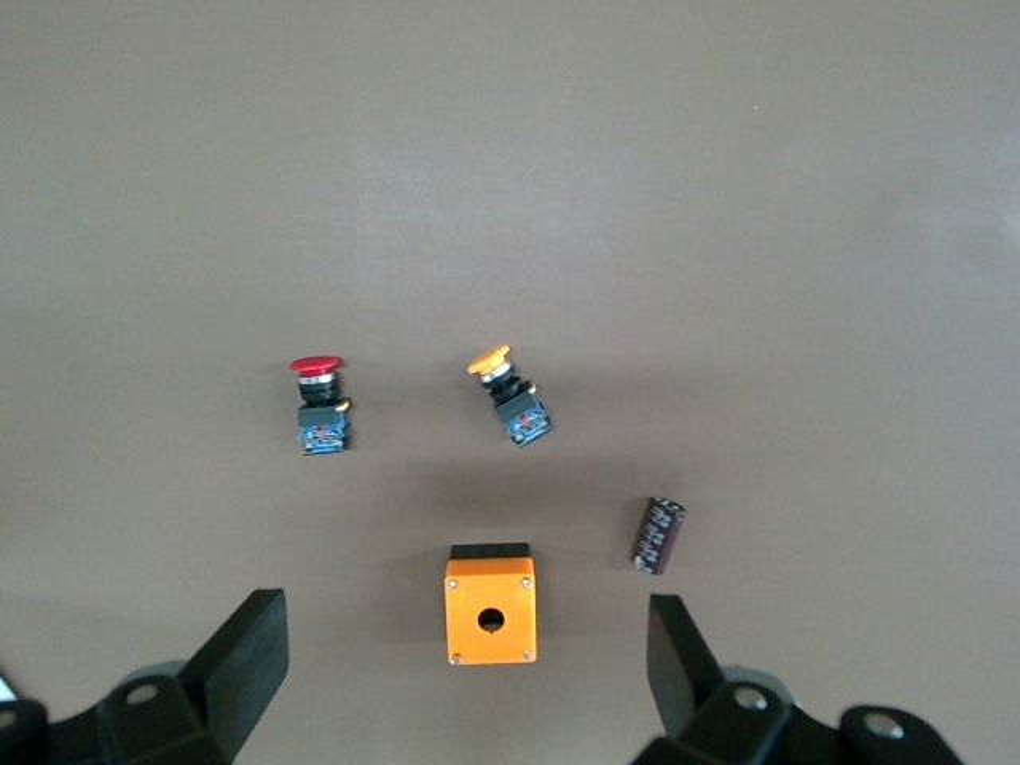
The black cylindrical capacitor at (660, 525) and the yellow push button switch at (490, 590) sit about 155mm from each other.
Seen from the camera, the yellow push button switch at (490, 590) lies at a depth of 492mm.
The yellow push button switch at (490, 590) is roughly 72mm across.
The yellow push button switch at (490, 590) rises 62mm from the table.
